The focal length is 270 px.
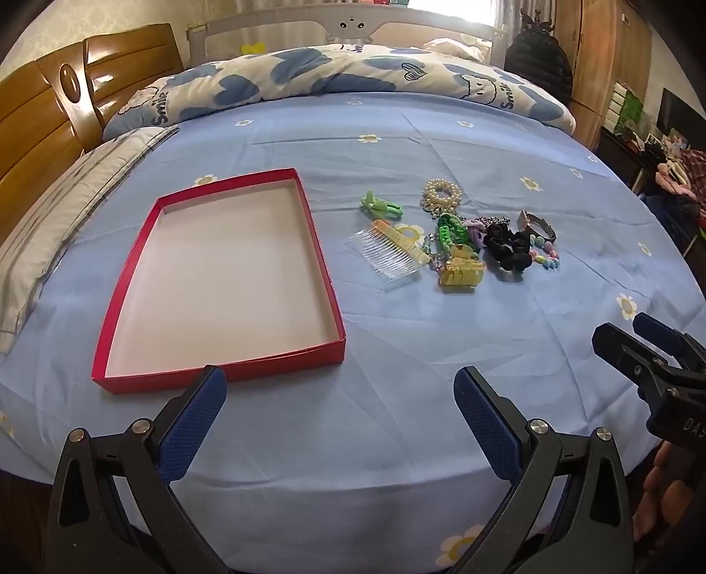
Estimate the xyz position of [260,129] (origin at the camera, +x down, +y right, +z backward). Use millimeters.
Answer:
(-373, -186, -530)

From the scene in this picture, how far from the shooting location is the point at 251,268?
0.846 feet

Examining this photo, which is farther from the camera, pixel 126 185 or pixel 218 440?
pixel 126 185

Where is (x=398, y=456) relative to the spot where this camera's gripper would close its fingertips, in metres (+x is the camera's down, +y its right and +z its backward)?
(0.070, 0.037, -0.016)

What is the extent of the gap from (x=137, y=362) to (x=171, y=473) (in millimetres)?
180

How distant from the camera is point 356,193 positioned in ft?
1.146

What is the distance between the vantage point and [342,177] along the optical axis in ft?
1.231

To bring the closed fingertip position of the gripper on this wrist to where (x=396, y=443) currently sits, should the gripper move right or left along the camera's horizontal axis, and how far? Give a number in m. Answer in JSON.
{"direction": "right", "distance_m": 0.036}

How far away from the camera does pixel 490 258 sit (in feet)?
0.875

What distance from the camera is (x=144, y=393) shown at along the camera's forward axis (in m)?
0.166

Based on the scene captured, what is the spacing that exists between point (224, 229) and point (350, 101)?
645 millimetres

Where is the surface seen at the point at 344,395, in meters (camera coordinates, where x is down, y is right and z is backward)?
(0.071, 0.003, -0.176)

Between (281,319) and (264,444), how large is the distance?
10.1cm

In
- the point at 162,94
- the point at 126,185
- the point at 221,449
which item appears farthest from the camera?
the point at 162,94

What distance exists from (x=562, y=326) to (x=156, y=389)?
365mm

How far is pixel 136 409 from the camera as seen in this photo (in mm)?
156

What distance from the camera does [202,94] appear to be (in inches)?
24.30

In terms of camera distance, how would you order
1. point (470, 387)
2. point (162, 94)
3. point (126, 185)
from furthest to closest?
point (162, 94)
point (126, 185)
point (470, 387)

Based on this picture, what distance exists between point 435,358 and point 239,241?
9.15 inches

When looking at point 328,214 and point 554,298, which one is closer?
point 554,298

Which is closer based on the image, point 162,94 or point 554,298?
point 554,298

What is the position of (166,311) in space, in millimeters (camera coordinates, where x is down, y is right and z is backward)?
(19, -166, -221)

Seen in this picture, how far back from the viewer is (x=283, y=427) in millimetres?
161

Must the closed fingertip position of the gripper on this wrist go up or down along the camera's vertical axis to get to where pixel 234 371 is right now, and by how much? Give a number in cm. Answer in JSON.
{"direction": "down", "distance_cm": 1.9}

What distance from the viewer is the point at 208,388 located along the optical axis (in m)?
0.091

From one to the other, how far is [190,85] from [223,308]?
89.3 centimetres

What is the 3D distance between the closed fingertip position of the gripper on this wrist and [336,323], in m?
0.082
